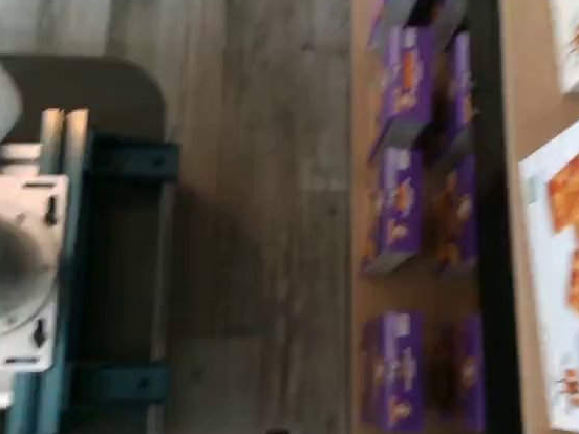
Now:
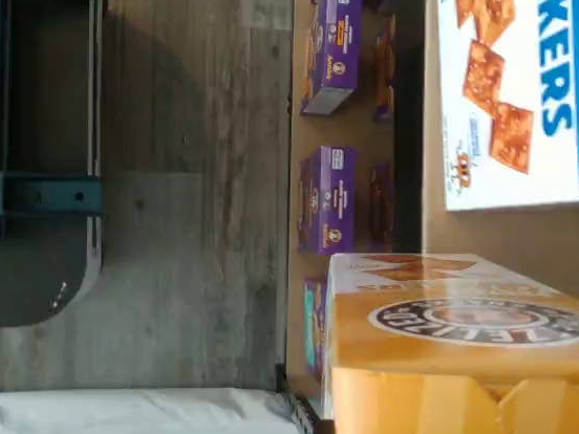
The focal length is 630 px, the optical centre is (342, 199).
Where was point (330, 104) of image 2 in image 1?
[392, 263]
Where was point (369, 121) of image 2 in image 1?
[430, 275]
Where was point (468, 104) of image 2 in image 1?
[574, 317]
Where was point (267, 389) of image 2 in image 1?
out of view
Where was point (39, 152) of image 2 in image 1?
[107, 334]
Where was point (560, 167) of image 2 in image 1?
out of view
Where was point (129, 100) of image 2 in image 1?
[191, 266]
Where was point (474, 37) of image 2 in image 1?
[577, 247]
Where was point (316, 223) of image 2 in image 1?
[382, 397]
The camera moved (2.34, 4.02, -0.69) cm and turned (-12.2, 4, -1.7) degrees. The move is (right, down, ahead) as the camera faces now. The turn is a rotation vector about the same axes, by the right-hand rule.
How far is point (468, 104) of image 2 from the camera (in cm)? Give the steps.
Same point in image 1: (574, 317)
Lens distortion: small
Without the rotation = (574, 317) rotated by (12.2, -4, 1.7) degrees = (520, 186)
Disparity in y = 186 - 104 = 82 px
Pixels from centre = 186 - 199 = -13 px
Depth = (focal length · move down - pixels from centre · move ahead) / disparity = (630 · 4.02 - (-13) · (-0.69)) / 82 = (2532.6 - 8.97) / 82 = 2523.63 / 82 = 30.8 cm
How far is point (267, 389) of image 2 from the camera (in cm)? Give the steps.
Same point in image 1: out of view, so can't triangulate
Depth by eye ≈ 103.1 cm
